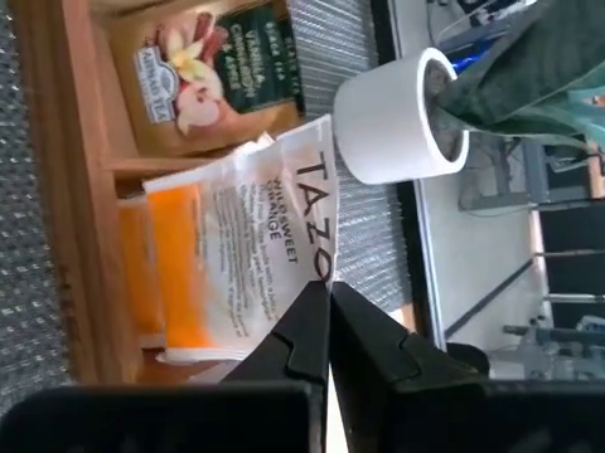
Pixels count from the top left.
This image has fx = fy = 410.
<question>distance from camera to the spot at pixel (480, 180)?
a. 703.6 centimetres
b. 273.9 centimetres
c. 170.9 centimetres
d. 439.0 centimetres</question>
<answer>b</answer>
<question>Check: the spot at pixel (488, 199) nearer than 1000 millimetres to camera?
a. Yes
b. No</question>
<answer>b</answer>
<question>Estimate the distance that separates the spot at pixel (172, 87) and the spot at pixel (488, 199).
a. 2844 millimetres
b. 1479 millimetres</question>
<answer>a</answer>
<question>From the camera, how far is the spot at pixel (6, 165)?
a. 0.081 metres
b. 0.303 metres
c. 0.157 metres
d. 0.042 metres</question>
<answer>c</answer>
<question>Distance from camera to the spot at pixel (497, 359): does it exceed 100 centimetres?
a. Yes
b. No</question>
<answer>a</answer>
